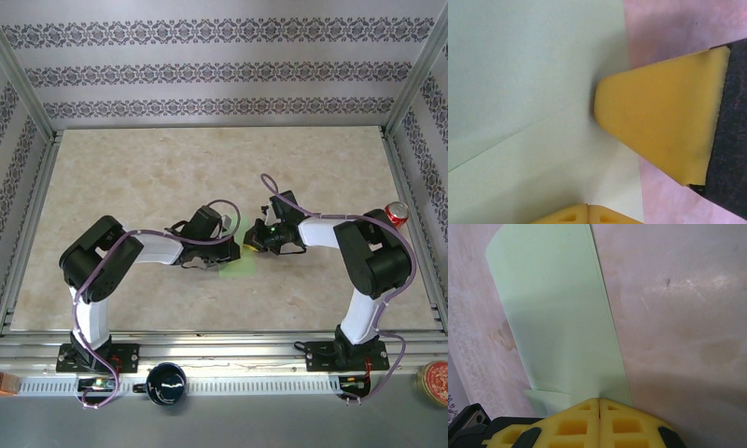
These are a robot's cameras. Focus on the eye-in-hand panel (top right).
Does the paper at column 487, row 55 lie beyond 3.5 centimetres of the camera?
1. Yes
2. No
1
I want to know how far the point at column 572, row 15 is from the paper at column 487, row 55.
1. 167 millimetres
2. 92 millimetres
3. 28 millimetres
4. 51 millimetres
3
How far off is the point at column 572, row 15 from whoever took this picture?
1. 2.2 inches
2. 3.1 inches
2
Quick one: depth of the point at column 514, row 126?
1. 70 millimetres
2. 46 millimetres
1
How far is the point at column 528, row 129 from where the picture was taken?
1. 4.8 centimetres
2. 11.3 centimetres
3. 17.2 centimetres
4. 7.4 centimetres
4
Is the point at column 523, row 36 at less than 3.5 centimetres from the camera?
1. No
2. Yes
1
